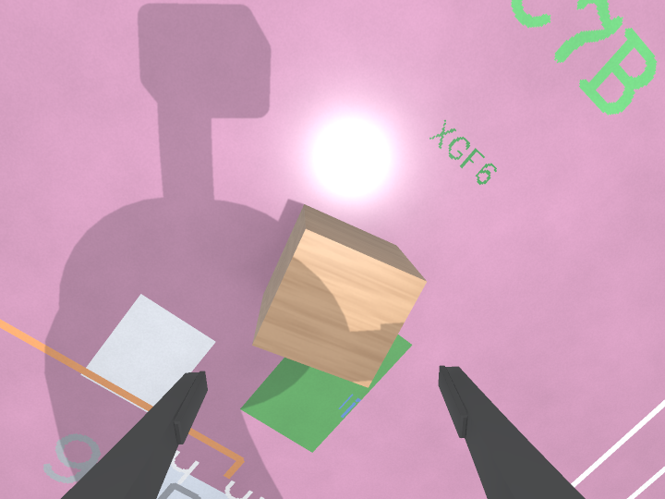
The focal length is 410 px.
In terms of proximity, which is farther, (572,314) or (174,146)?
(572,314)

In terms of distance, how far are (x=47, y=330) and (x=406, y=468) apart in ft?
0.547

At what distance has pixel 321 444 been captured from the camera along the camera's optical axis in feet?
0.605

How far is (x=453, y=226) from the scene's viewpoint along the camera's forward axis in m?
0.160

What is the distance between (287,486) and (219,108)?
0.550 ft

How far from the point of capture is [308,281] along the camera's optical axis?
0.119 metres

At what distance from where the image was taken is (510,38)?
142 millimetres

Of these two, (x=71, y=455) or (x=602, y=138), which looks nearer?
(x=602, y=138)

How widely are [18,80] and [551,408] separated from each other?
0.249 metres

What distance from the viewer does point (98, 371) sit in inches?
6.52

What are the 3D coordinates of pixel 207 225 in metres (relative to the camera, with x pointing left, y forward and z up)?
(0.047, 0.152, 0.009)

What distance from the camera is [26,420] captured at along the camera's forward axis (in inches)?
6.67

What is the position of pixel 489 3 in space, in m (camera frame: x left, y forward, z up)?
(-0.054, 0.138, 0.084)

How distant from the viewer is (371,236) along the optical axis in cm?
15.4

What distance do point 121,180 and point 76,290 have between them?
0.047 m

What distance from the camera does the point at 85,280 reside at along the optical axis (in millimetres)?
155
